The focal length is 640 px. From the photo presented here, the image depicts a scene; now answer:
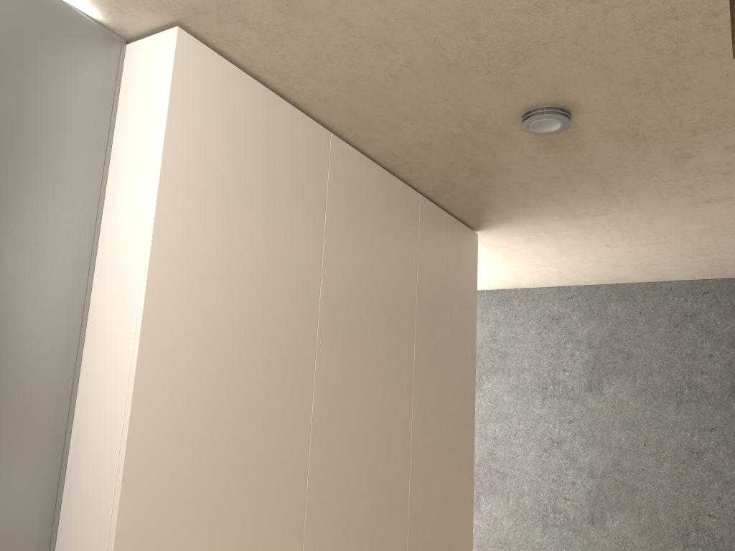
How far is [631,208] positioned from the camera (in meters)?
3.29

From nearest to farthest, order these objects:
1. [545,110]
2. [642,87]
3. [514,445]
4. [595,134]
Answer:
[642,87] < [545,110] < [595,134] < [514,445]

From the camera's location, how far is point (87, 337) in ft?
5.83

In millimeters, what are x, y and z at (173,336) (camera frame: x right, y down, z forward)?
(-539, 170, 1768)

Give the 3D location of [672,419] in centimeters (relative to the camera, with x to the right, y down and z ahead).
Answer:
(227, 107, 472)

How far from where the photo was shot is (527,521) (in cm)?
511

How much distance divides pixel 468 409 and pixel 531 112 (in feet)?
6.04

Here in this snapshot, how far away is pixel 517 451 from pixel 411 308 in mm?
2777

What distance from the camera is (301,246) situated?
2.31 m

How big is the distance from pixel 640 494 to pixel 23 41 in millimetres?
4807

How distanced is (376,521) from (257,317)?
1.12 meters

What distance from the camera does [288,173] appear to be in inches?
89.3

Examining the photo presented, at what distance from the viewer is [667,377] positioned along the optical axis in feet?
15.7

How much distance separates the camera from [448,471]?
10.8 ft

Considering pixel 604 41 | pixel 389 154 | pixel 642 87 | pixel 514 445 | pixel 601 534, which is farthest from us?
pixel 514 445

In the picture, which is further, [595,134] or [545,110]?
[595,134]

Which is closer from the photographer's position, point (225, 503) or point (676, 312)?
point (225, 503)

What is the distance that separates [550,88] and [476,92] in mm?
244

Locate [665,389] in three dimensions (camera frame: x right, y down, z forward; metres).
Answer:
(2.24, 0.86, 4.79)

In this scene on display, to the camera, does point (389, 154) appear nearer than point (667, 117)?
No

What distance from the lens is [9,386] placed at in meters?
1.56

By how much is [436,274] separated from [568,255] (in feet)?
4.74

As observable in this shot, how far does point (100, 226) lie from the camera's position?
6.05 ft
